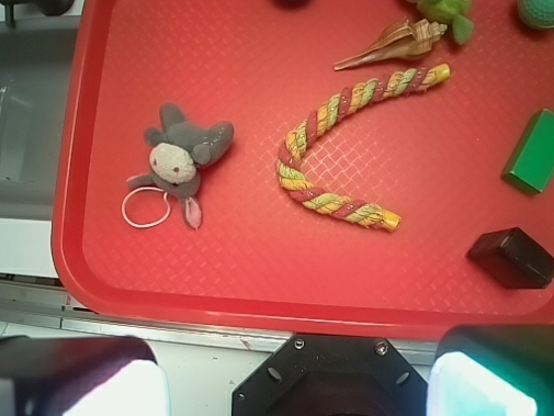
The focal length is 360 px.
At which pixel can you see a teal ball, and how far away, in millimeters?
(543,1), 288 millimeters

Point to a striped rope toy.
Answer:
(294, 145)

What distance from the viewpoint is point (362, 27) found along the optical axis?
33.2 centimetres

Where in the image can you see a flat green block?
(536, 149)

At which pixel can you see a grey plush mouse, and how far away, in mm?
[180,160], 288 mm

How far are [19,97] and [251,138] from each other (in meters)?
0.261

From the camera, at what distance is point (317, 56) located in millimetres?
332

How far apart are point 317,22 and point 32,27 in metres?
0.305

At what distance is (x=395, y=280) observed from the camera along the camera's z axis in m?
0.296

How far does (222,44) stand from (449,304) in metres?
0.306

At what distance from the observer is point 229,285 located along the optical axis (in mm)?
307

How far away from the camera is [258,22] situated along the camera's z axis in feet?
1.120

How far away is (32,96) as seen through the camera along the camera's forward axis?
0.373 meters

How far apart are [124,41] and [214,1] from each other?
9.5 cm

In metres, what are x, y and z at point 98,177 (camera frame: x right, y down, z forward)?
(-0.165, -0.029, 0.334)

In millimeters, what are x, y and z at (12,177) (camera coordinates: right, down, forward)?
(-270, -32, 361)

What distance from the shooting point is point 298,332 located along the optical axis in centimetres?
28.2

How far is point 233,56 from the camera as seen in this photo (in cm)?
33.8

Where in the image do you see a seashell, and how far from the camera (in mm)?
[391, 44], 313 mm

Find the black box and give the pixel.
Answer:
(515, 257)
